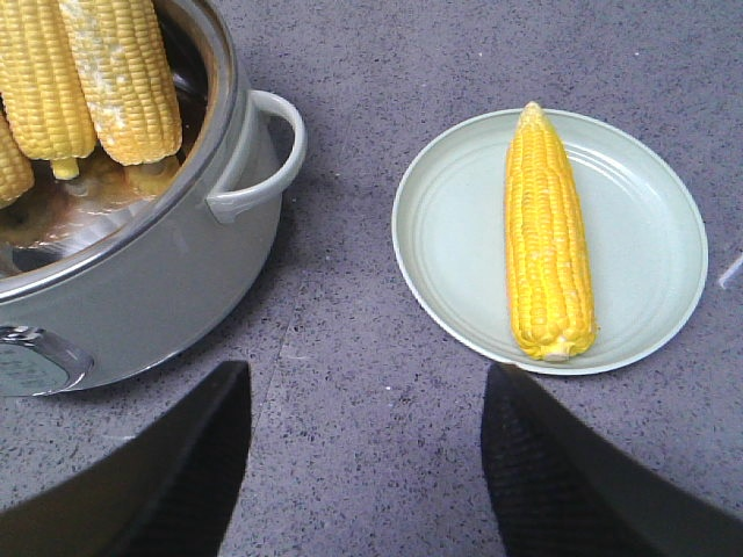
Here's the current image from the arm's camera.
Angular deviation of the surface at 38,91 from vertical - 42 degrees
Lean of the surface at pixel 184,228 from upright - 4 degrees
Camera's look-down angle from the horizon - 63 degrees
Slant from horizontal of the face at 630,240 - 13 degrees
